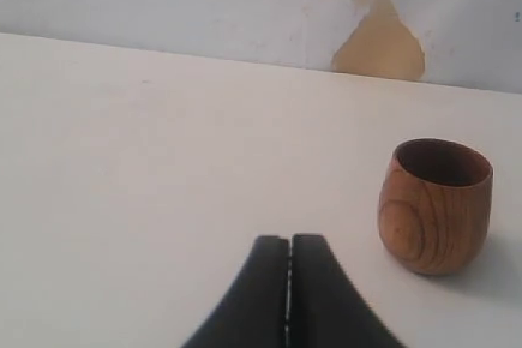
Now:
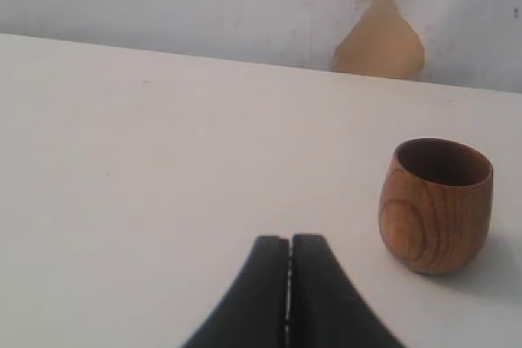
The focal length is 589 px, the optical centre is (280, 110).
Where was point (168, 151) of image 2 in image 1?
[168, 153]
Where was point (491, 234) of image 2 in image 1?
[490, 235]
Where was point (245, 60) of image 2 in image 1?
[245, 63]
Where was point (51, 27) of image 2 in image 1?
[51, 29]
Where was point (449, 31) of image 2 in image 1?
[448, 34]
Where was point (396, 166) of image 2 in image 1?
[396, 166]
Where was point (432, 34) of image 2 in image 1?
[432, 37]
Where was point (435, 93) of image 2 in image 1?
[434, 95]
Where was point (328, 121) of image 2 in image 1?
[327, 123]
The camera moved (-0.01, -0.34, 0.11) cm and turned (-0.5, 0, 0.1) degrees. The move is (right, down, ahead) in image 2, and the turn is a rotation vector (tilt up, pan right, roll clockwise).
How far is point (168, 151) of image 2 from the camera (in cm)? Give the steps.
Same point in image 1: (168, 153)
Lens distortion: small
Corrected for the turn = (168, 153) rotated by (0.5, 0, -0.1) degrees = (168, 148)
Disparity in y = 148 − 151 = -3 px, too small to triangulate
Depth by eye ≈ 54.8 cm
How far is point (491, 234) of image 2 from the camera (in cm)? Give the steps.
Same point in image 1: (490, 235)
Lens distortion: small
Corrected for the turn = (490, 235) rotated by (0.5, 0, -0.1) degrees = (490, 229)
Disparity in y = 229 − 234 = -5 px, too small to triangulate
Depth by eye ≈ 45.8 cm
